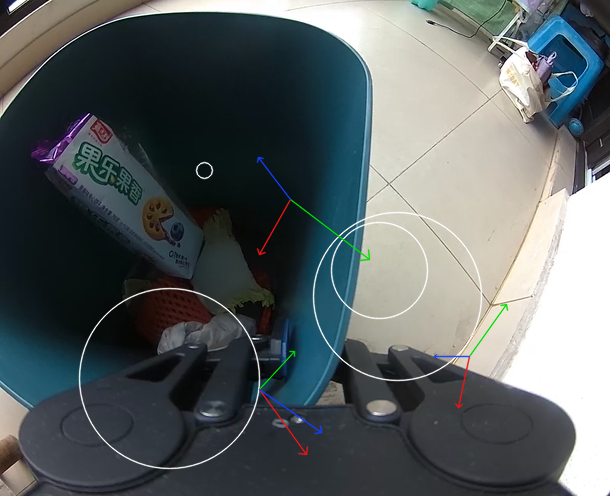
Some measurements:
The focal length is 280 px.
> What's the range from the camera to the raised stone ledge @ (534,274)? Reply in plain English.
The raised stone ledge @ (534,274) appears at a camera distance of 38.3cm.
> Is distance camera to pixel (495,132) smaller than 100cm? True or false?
True.
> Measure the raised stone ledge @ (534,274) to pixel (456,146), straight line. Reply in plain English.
The distance separating the raised stone ledge @ (534,274) and pixel (456,146) is roughly 30.7cm.
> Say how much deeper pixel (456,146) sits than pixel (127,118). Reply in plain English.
In this image, pixel (456,146) is behind pixel (127,118) by roughly 32.3cm.
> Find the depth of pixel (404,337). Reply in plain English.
The depth of pixel (404,337) is 37.7cm.
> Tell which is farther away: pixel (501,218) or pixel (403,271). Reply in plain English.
In this photo, of pixel (501,218) and pixel (403,271), the more distant one is pixel (501,218).
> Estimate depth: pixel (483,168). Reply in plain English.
Pixel (483,168) has a depth from the camera of 49.2cm.
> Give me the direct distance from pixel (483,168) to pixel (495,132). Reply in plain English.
A straight line from pixel (483,168) to pixel (495,132) would be 18.1cm long.
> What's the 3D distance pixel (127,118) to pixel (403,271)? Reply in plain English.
The vector from pixel (127,118) to pixel (403,271) has a length of 39.3cm.
